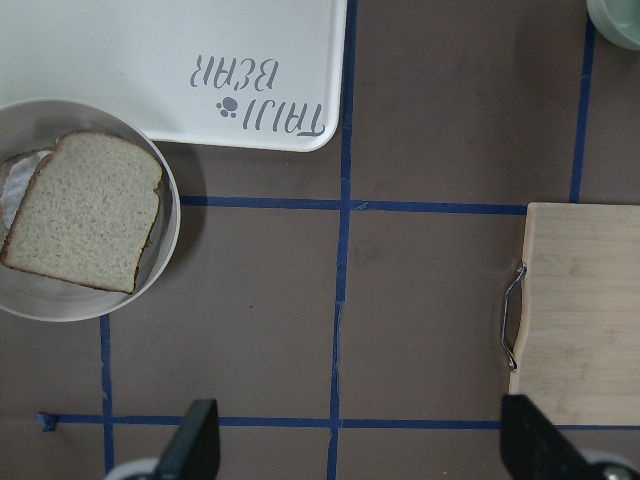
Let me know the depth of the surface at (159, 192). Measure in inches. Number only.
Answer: 18.3
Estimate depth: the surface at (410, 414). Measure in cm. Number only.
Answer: 50.9
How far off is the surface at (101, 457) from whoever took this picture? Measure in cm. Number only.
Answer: 50.5
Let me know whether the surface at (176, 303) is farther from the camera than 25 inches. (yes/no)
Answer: no
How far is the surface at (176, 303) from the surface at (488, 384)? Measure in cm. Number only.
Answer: 34.5
